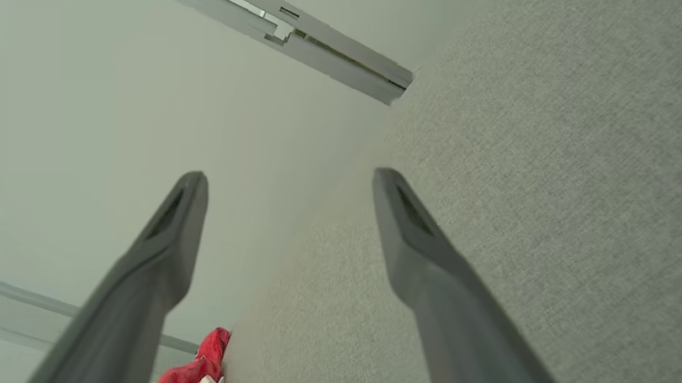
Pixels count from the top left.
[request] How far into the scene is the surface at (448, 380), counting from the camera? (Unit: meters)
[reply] 0.073 meters
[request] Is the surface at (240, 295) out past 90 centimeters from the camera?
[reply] yes
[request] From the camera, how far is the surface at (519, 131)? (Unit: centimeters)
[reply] 27.1 centimeters
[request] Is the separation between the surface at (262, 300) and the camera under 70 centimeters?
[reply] yes
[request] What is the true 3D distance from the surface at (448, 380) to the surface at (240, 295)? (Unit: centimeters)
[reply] 110.7 centimeters
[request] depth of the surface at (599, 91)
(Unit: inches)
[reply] 9.1 inches
